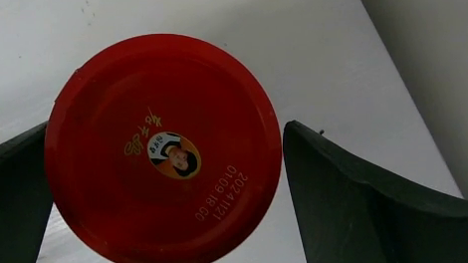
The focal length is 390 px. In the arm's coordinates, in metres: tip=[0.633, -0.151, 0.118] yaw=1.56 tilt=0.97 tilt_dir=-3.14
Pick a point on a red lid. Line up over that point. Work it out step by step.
Red lid: at (164, 135)
Where the gripper would land: (172, 129)
Error right in the image ≈ 0.000 m
Error up in the image ≈ -0.001 m
Image right, in the arm's axes = (cos(yaw), sin(yaw)) = (cos(1.56), sin(1.56)) = (0.011, 1.000)
Image up, in the arm's axes = (-sin(yaw), cos(yaw)) = (-1.000, 0.011)
Move = error right × image right + error up × image up = 0.000 × (0.011, 1.000) + (-0.001) × (-1.000, 0.011) = (0.001, 0.000) m
Target = tip + move = (0.633, -0.151) + (0.001, 0.000) = (0.634, -0.151) m
Length of the move = √(0.001² + 0.000²) = 0.001 m
Already lined up (within 0.02 m)? 0.001 < 0.02, so yes
